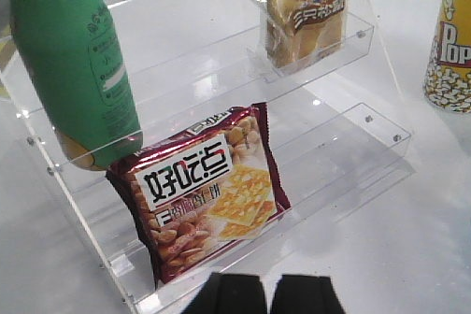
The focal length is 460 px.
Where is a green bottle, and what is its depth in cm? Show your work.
Position in the image: (65, 37)
Edges: (35, 90), (123, 67)
Span in pixels = sqrt((123 - 35)^2 + (90 - 67)^2) = 91 px
Real span: about 6.3 cm
Depth = focal length * real span / span in pixels = 460 * 6.3 / 91 = 31.8 cm
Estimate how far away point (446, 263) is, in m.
0.440
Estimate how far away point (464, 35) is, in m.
0.510
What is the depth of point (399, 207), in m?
0.485
